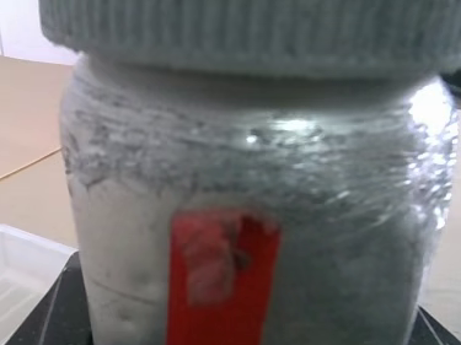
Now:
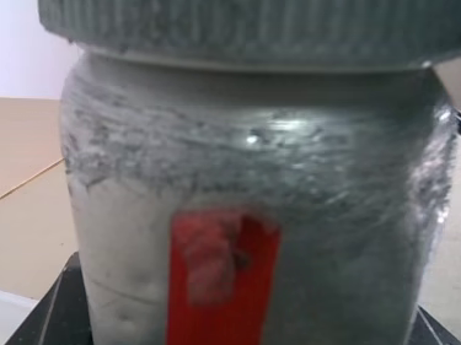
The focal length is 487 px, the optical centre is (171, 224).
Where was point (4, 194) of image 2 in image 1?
[48, 154]
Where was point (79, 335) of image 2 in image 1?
on the gripper
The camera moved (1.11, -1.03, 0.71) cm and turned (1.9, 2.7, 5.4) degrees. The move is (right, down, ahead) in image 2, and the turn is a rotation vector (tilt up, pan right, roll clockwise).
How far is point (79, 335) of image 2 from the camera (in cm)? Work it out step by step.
In image 1: it moves with the camera, so can't triangulate
Estimated depth ≈ 6.6 cm
